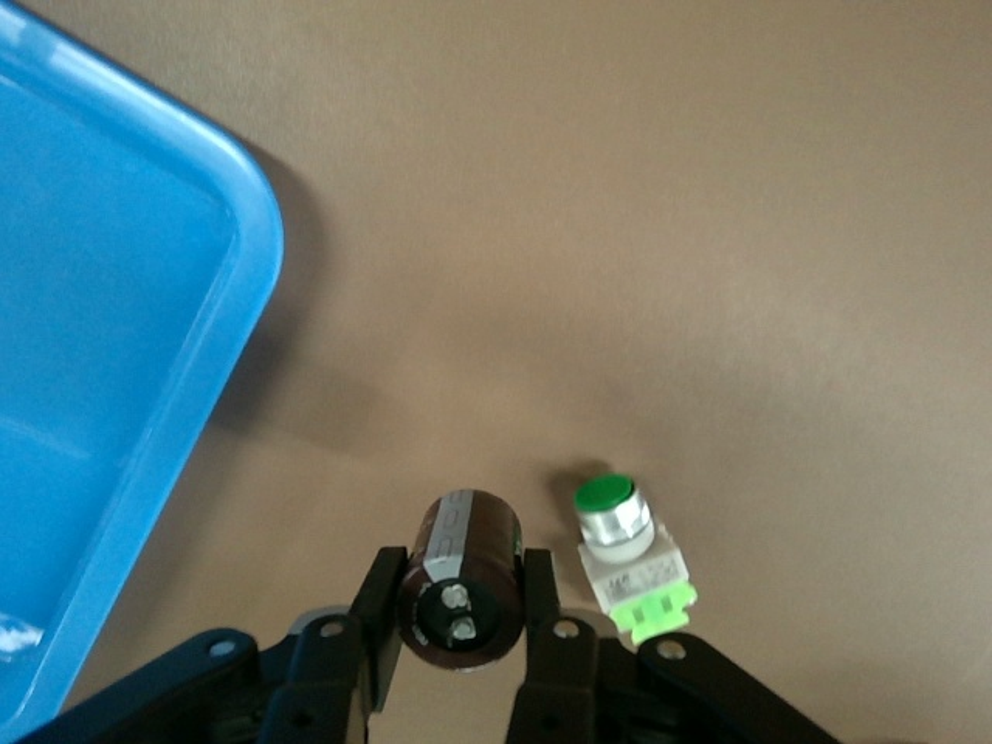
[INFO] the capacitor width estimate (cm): 2.8
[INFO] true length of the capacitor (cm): 4.8
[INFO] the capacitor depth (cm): 13.7
